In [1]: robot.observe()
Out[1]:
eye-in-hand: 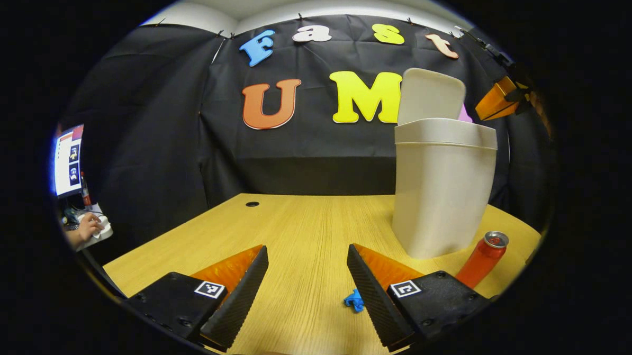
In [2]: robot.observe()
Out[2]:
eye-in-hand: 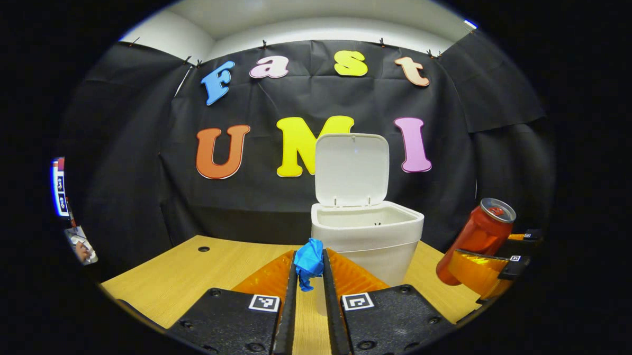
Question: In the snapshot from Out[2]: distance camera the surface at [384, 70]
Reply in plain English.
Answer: Around 68.0 centimeters.

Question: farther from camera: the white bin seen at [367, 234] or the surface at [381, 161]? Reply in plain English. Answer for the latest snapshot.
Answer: The surface at [381, 161] is the farther one.

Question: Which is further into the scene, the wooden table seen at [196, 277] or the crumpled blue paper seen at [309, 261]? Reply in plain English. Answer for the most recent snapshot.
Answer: Probably the wooden table.

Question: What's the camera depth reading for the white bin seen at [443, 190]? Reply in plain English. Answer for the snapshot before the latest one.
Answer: 19.4 centimeters, roughly.

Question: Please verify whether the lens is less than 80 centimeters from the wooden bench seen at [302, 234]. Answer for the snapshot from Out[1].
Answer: Yes.

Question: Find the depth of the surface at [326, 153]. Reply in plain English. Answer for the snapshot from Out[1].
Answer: The surface at [326, 153] sits about 64.2 centimeters away.

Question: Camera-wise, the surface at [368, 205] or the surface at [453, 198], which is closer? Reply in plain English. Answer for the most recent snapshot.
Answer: That would be the surface at [368, 205].

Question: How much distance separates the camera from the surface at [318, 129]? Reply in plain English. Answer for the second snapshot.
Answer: Close to 67.7 centimeters.

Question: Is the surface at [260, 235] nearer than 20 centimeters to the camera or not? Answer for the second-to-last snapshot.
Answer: No.

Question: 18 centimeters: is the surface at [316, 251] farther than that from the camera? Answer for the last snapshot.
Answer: No.

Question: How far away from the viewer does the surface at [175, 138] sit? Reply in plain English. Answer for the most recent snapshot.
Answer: It's roughly 59.8 centimeters from the lens.

